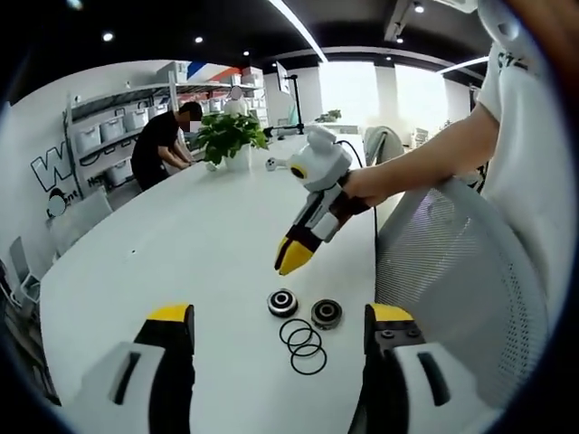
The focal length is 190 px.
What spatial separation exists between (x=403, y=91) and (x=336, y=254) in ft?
19.38

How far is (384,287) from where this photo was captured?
279mm

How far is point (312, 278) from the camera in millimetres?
306

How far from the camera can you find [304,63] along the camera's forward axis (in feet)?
13.91

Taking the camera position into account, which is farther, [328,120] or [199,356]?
[328,120]

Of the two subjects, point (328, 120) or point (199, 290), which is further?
point (328, 120)

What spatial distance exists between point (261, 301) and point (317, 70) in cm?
609.4

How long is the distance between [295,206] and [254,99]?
449.3cm

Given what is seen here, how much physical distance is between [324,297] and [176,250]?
1.166 feet

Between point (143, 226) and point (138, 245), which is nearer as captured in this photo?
point (138, 245)

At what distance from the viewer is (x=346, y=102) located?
14.709 feet

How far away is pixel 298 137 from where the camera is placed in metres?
1.67

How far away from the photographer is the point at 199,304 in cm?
27.5

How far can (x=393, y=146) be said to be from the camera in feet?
2.52

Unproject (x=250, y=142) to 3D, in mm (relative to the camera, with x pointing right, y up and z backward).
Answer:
(-172, 373, -861)

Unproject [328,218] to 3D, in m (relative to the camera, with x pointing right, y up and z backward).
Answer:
(0.052, 0.002, -0.229)

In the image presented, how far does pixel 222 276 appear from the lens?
0.33 m
